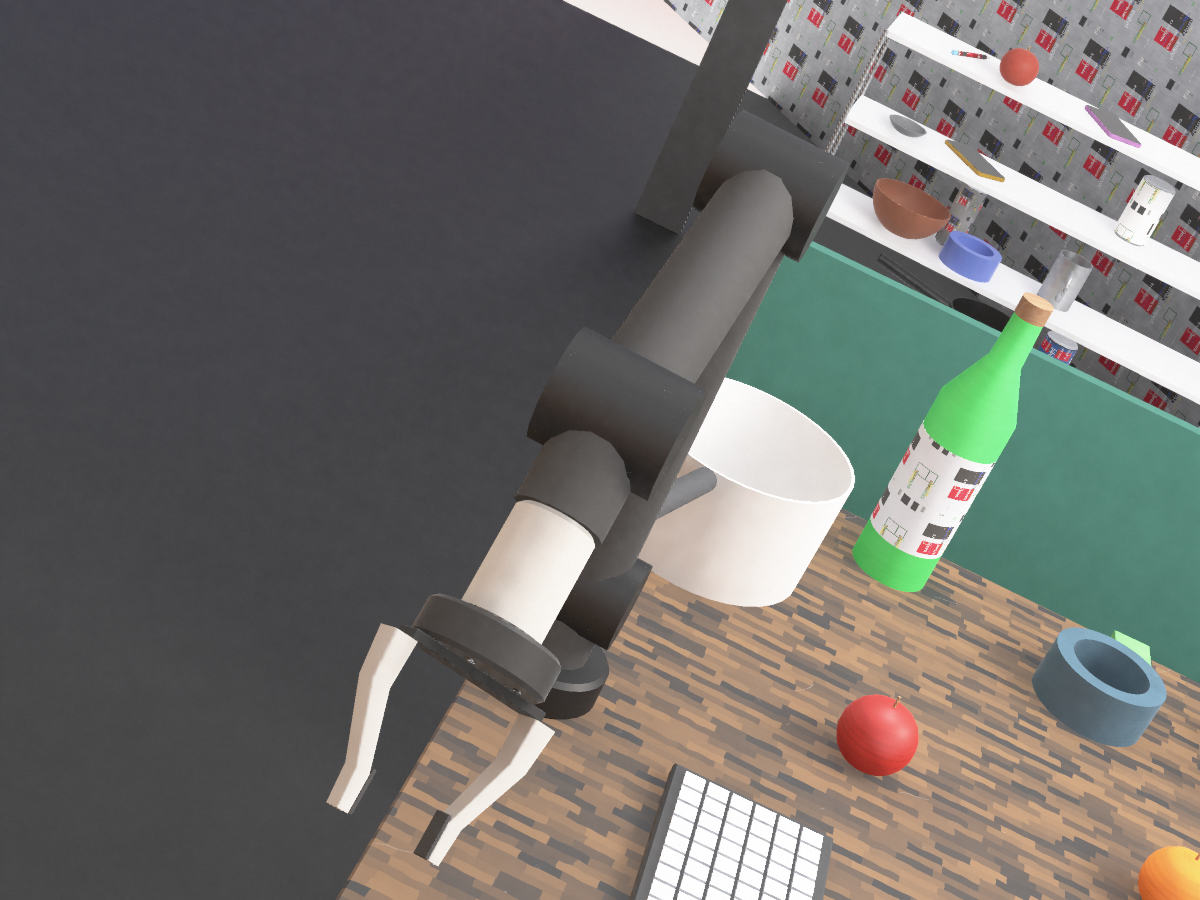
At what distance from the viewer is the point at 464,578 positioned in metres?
3.213

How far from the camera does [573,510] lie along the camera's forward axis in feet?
3.474

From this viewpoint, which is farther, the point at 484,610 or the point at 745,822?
the point at 745,822

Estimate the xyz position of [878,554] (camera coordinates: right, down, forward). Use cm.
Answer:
(26.1, 9.8, 184.0)

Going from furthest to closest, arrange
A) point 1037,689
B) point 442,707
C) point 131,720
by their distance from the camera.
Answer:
point 442,707
point 131,720
point 1037,689

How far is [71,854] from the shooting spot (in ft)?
7.762

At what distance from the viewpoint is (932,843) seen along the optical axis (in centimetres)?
151.8

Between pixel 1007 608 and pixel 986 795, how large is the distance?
1.098ft

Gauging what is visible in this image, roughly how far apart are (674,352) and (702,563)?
0.590 metres

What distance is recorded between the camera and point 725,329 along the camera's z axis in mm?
1163

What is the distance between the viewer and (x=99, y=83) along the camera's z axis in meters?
4.303

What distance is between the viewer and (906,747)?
1535mm

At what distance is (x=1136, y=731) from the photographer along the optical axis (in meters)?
1.758

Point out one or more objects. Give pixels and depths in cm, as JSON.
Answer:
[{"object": "pot", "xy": [740, 521], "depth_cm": 165.6}]

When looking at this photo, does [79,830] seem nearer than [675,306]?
No

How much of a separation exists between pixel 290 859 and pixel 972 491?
1.127 metres

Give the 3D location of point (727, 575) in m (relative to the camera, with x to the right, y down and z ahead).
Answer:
(0.109, 0.108, 1.685)

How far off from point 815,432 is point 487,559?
0.784 meters
